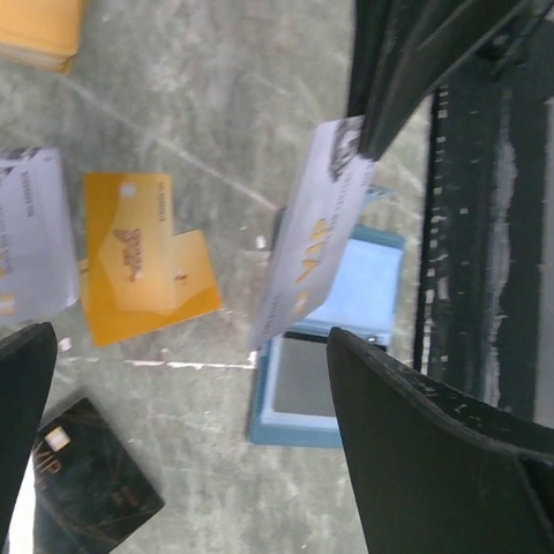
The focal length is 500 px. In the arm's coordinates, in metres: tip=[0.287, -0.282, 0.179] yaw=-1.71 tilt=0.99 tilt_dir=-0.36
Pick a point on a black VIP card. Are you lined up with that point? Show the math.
Black VIP card: at (100, 501)
Spot straight below the gripper: (118, 324)
Offset right in the image ≈ -0.010 m
Offset up in the image ≈ -0.103 m
Image right, in the arm's axes = (cos(yaw), sin(yaw)) = (cos(-1.71), sin(-1.71)) = (-0.139, -0.990)
Image up, in the arm's axes = (-sin(yaw), cos(yaw)) = (0.990, -0.139)
Move = offset right * image right + offset up * image up = -0.010 * (-0.139, -0.990) + (-0.103) * (0.990, -0.139) = (-0.101, 0.024) m
Target = tip + move = (0.287, -0.282) + (-0.101, 0.024) = (0.186, -0.258) m
Length of the move = sqrt((-0.101)^2 + 0.024^2) = 0.104 m
Lined up (within 0.02 m)? 0.104 >= 0.02, so no
